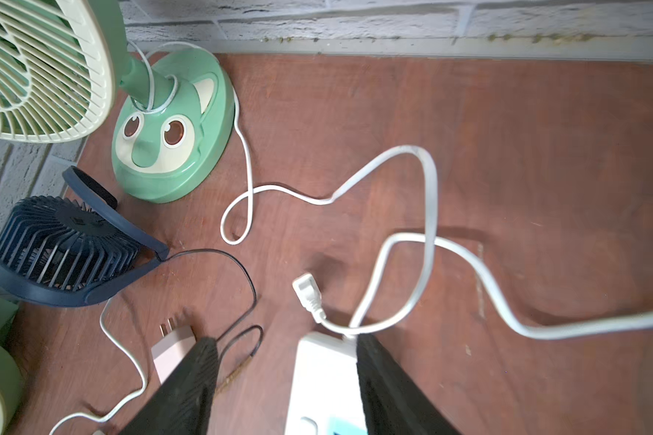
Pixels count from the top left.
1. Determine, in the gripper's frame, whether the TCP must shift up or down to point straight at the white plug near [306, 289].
down
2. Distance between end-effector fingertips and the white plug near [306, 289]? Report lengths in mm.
131 mm
